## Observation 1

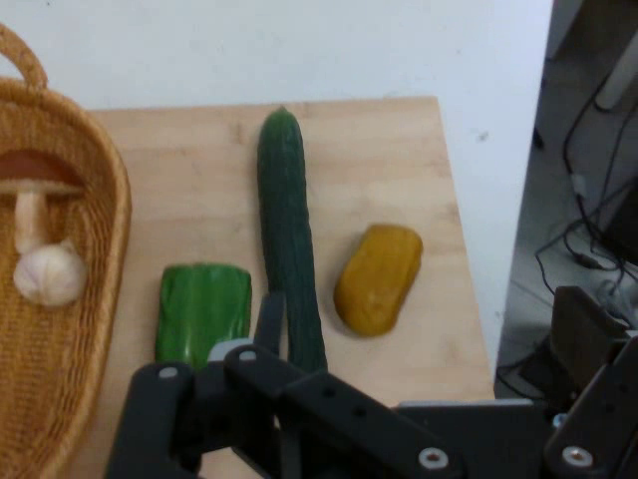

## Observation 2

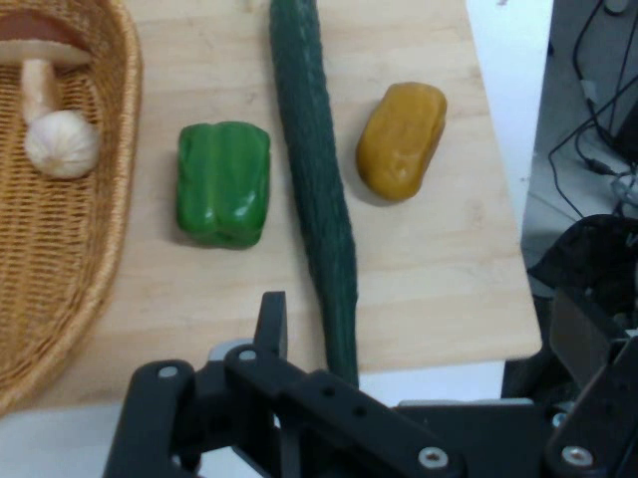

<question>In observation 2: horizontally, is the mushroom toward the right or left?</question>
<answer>left</answer>
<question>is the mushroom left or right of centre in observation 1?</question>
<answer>left</answer>
